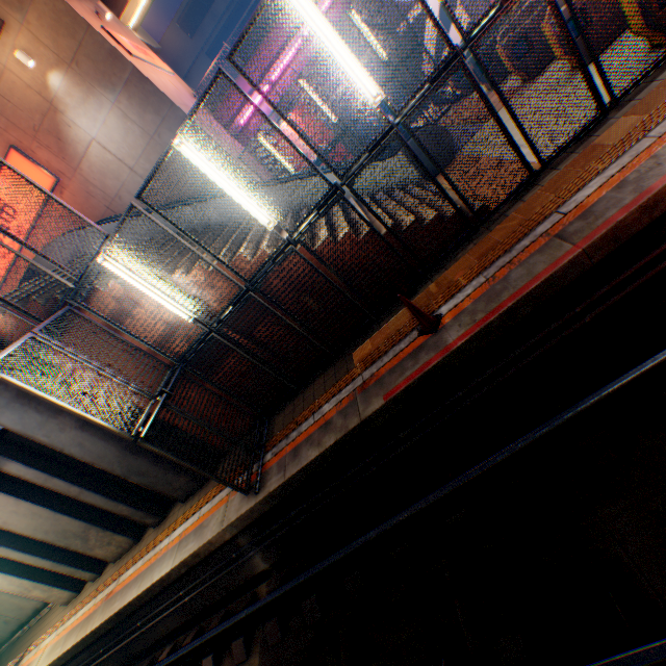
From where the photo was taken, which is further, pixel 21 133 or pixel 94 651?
pixel 21 133

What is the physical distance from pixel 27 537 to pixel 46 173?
12693 mm

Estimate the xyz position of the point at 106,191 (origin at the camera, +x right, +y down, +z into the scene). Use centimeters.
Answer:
(-904, -563, 1330)

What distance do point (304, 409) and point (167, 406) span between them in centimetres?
280

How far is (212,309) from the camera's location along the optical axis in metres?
7.07

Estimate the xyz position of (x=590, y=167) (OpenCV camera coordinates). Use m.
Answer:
(3.97, -2.56, 5.13)

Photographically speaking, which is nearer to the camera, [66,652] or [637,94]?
[637,94]

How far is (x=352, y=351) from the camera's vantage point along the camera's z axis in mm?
7309

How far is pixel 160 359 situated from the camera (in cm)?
744

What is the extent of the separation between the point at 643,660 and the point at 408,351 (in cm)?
407

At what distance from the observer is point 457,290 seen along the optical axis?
18.9ft

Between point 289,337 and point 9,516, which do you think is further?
point 9,516

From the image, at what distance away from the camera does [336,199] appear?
5.88 m

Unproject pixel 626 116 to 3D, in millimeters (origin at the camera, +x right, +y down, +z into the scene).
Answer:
(4600, -3395, 5211)

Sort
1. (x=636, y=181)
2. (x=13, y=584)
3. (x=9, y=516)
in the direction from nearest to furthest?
(x=636, y=181) < (x=9, y=516) < (x=13, y=584)

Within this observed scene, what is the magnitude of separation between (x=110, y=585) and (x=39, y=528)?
2.63 metres

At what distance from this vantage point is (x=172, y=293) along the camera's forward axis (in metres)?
6.83

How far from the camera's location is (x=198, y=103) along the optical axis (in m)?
5.05

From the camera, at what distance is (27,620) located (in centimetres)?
1386

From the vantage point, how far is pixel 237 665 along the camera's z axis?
20.0 feet

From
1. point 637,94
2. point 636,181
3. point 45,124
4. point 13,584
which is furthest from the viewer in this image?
point 45,124

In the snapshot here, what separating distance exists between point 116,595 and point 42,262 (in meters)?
9.84

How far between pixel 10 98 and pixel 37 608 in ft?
63.5
